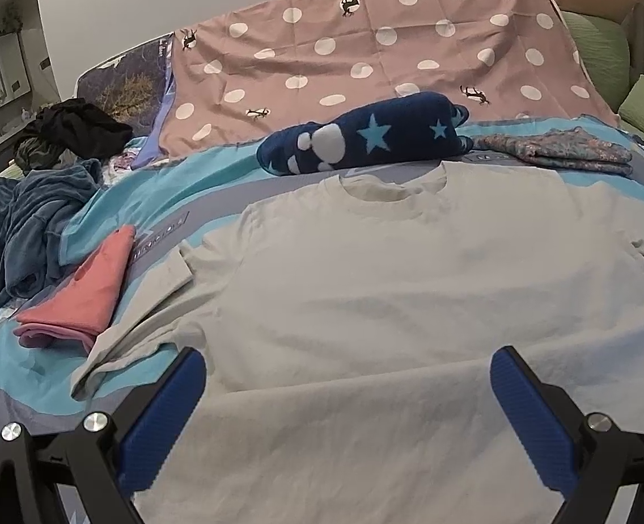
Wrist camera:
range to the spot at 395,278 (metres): 0.293
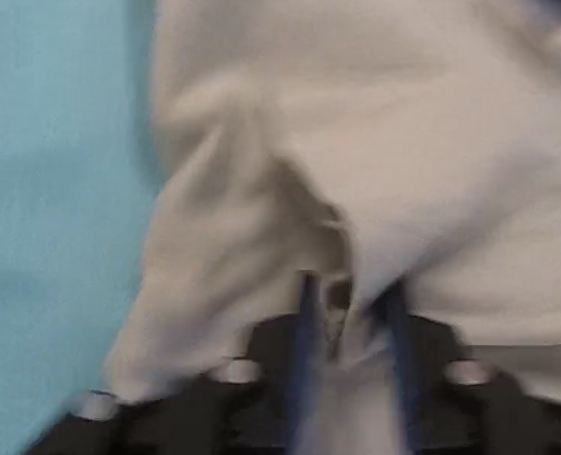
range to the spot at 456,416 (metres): 0.074
